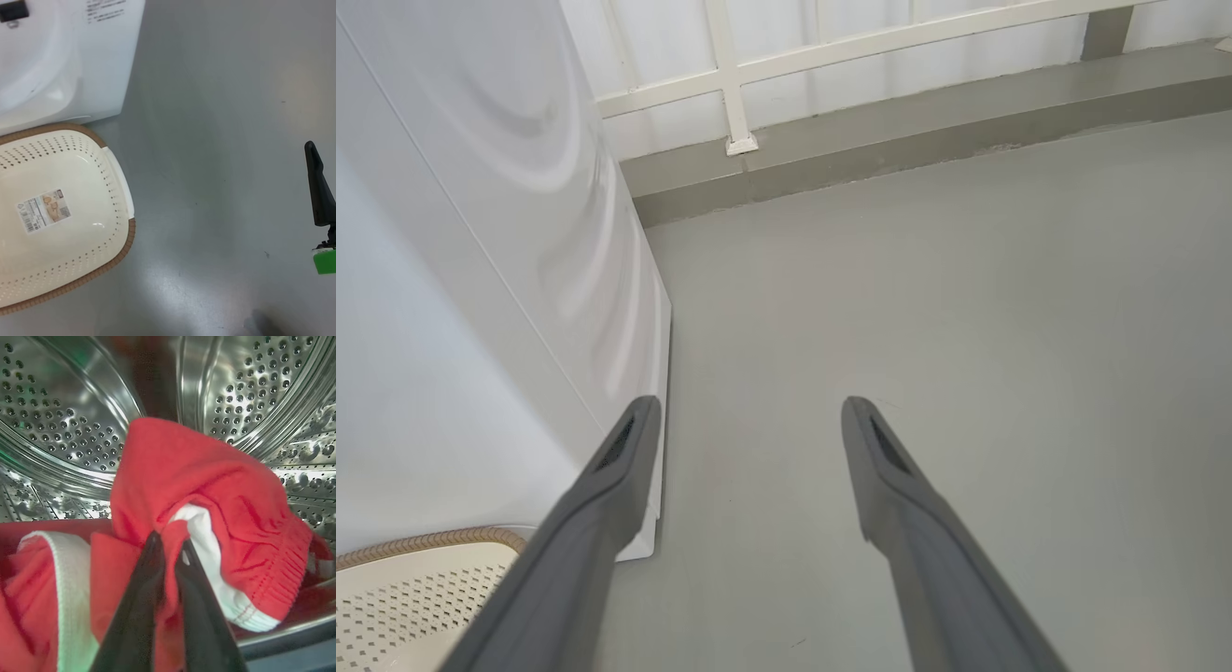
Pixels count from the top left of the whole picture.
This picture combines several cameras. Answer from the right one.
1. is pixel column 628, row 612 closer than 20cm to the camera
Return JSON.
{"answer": false}
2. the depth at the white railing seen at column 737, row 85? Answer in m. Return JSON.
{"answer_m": 0.920}
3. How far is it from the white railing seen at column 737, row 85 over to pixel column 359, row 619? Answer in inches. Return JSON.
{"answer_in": 39.3}
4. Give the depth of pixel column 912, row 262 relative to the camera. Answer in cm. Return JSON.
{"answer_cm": 74.8}
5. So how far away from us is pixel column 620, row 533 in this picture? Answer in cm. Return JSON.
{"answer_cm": 7.7}
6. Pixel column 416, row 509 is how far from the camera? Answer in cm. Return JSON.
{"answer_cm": 33.2}
